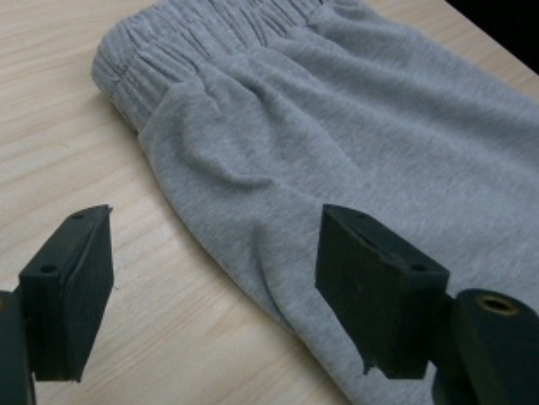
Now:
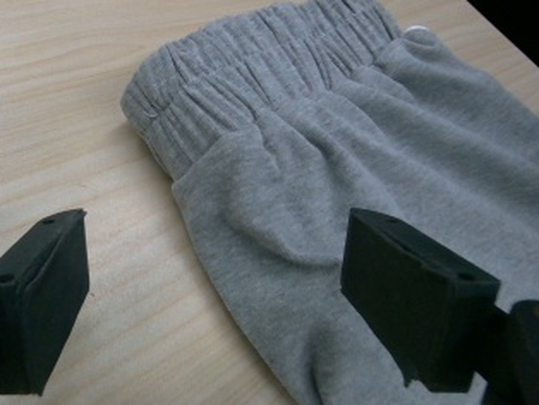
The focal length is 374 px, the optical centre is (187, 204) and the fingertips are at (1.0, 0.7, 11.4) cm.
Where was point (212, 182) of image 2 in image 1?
[167, 126]
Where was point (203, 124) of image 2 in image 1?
[155, 80]
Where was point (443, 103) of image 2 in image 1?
[375, 55]
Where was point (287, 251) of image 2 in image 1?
[229, 174]
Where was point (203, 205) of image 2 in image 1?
[162, 147]
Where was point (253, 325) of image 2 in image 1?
[209, 239]
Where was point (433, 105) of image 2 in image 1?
[366, 57]
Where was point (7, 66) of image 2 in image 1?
out of view
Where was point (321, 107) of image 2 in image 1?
[255, 59]
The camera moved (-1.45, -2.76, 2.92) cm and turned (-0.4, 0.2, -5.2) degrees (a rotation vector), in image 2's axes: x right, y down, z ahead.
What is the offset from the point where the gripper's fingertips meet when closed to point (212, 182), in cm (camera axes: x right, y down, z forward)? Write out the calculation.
In image 1: (167, 126)
Lens distortion: small
Without the rotation = (167, 126) rotated by (0.4, -0.2, 5.2) degrees = (173, 122)
Parallax in y = 122 - 182 = -60 px
Pixels from centre = 122 - 204 = -82 px
Depth = (focal length × move down - pixels from centre × move ahead) / parallax = (374 × (-2.76) - (-82) × 2.92) / (-60) = (-1032.24 - (-239.44)) / (-60) = -792.8 / (-60) = 13.2 cm
Right of the camera = (x - centre x) × depth / focal length = (212 - 187) × 13.2 / 374 = 0.9 cm
Down from the camera = (y - centre y) × depth / focal length = (182 - 204) × 13.2 / 374 = -0.8 cm
Offset = (right, down, depth) - fingertips = (0.9, -0.8, 13.2) - (1.0, 0.7, 11.4) = (-0.1, -1.5, 1.8) cm
If I closed now, would that point be between the fingertips? no
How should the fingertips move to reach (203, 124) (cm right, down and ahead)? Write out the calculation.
In image 1: (155, 80)
Lens distortion: small
Without the rotation = (155, 80) rotated by (0.4, -0.2, 5.2) degrees = (165, 75)
Parallax in y = 75 - 124 = -49 px
Pixels from centre = 75 - 204 = -129 px
Depth = (focal length × move down - pixels from centre × move ahead) / parallax = (374 × (-2.76) - (-129) × 2.92) / (-49) = (-1032.24 - (-376.68)) / (-49) = -655.56 / (-49) = 13.4 cm
Right of the camera = (x - centre x) × depth / focal length = (203 - 187) × 13.4 / 374 = 0.6 cm
Down from the camera = (y - centre y) × depth / focal length = (124 - 204) × 13.4 / 374 = -2.9 cm
Offset = (right, down, depth) - fingertips = (0.6, -2.9, 13.4) - (1.0, 0.7, 11.4) = (-0.4, -3.6, 2.0) cm
If I closed now, would that point be between the fingertips? no
